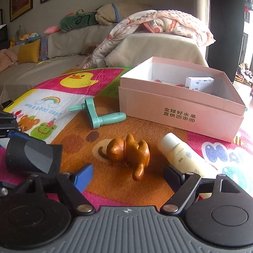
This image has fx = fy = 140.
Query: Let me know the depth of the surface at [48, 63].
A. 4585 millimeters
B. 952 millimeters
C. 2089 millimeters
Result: B
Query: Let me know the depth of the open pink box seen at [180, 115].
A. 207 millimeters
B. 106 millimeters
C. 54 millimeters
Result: A
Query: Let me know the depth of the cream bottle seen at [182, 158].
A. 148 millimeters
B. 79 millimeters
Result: A
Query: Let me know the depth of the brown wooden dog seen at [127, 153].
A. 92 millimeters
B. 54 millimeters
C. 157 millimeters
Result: C
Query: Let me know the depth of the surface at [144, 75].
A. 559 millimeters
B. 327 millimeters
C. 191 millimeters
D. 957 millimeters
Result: B
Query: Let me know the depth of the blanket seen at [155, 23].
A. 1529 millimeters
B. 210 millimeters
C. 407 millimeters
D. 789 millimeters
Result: C
